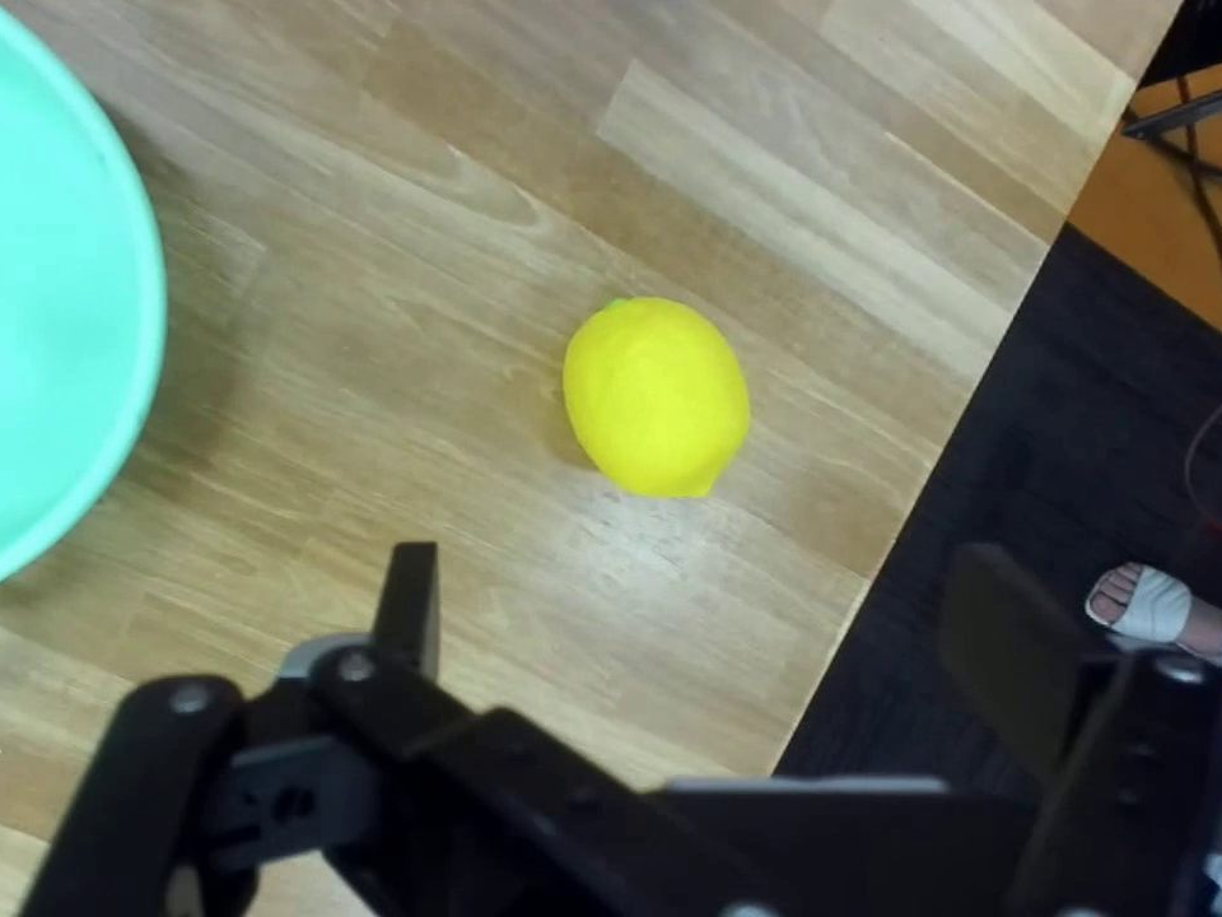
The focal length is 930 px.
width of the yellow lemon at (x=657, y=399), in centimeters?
5.1 cm
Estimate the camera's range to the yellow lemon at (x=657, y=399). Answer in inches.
10.0 in
